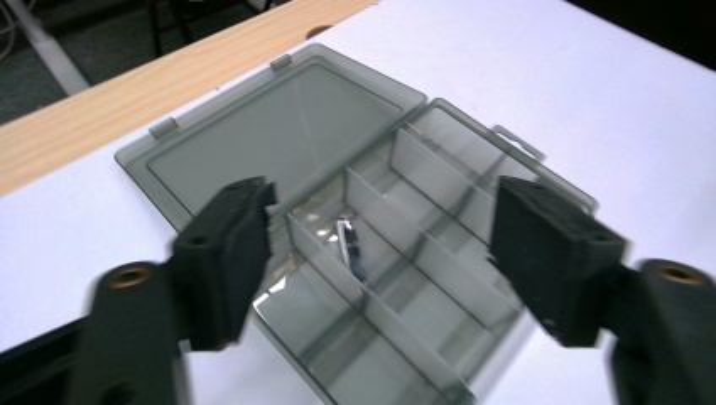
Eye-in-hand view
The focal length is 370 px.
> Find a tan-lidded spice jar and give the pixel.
not in frame
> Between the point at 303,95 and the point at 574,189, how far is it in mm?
217 millimetres
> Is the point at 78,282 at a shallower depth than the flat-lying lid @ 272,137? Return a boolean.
true
